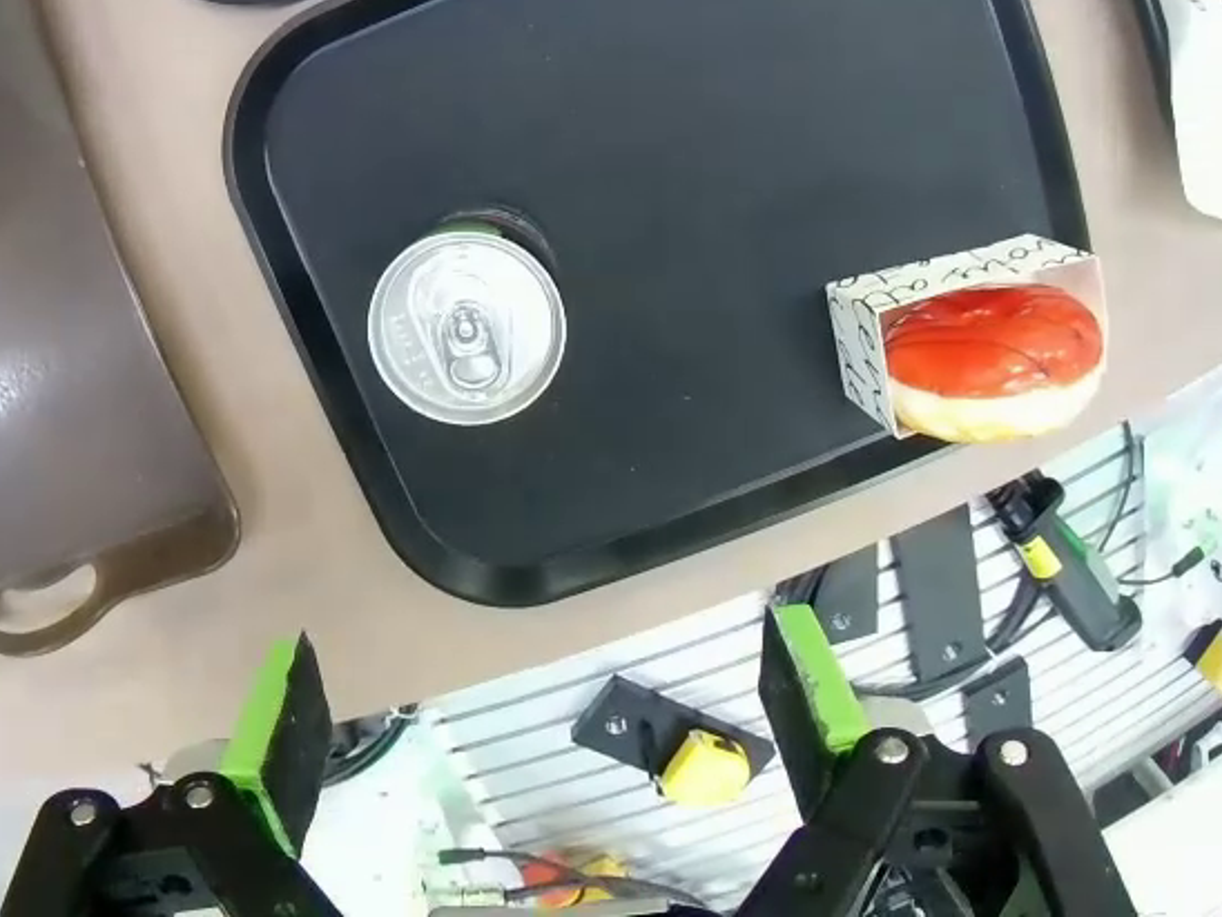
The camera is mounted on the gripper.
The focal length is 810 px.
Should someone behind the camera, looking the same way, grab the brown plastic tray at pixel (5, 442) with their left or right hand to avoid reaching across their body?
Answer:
Left
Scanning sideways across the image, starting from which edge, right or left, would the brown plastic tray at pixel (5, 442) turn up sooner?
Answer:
Left
